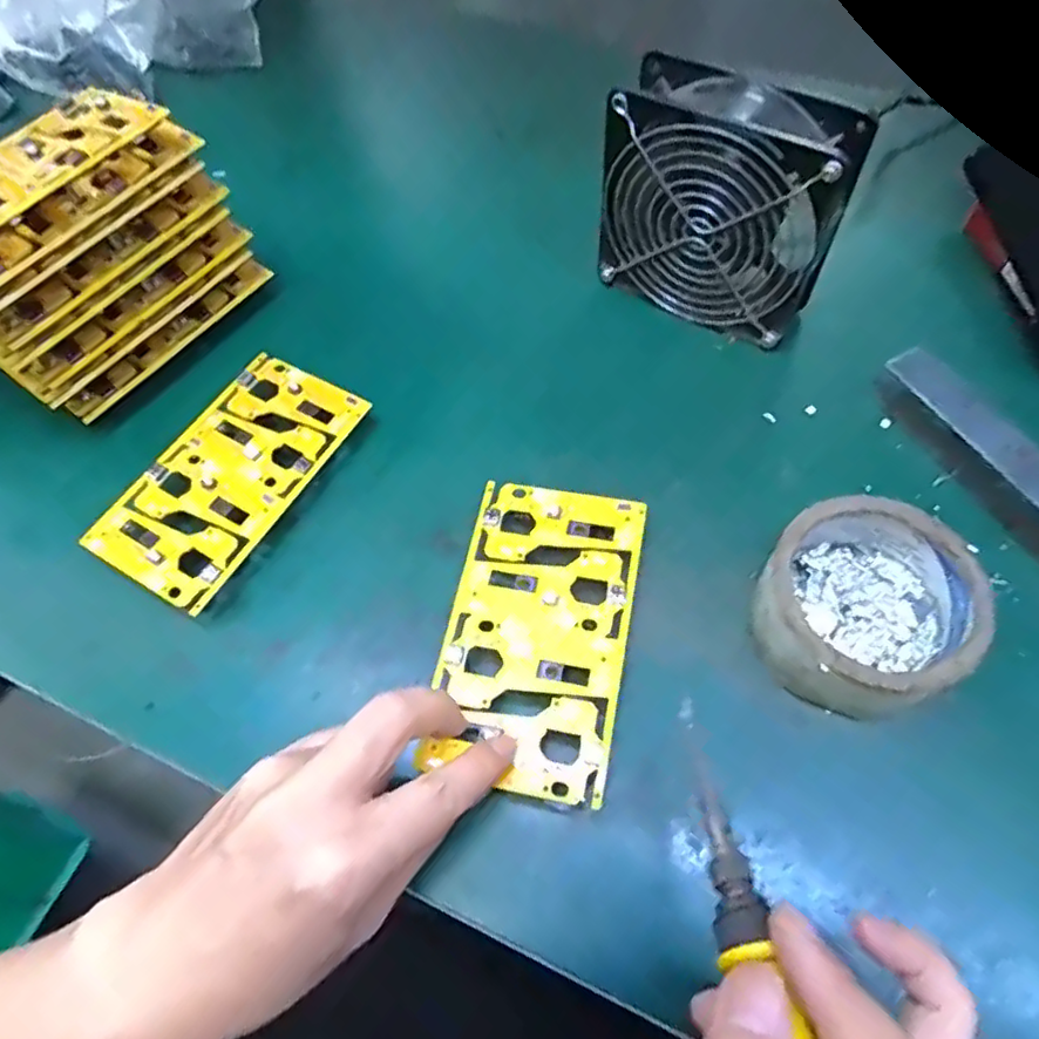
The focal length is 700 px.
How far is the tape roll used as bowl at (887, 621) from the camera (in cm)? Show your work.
Opposite edges: (750, 606), (995, 606)
True size ≈ 10.6 cm
Size in the image = 995 - 750 = 245 px
Depth = focal length * true size / size in the image = 700 * 10.6 / 245 = 30.3 cm
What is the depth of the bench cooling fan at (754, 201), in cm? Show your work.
Opposite edges: (606, 99), (855, 188)
True size ≈ 14.1 cm
Size in the image = sqrt((855 - 606)^2 + (188 - 99)^2) = 264 px
Depth = focal length * true size / size in the image = 700 * 14.1 / 264 = 37.4 cm
